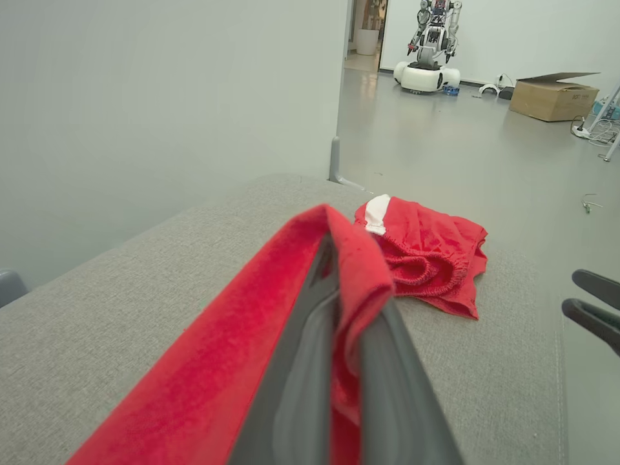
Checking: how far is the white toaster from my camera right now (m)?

can't see any white toaster

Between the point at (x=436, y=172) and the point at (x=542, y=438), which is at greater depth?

the point at (x=436, y=172)

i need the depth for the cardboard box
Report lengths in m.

3.55m

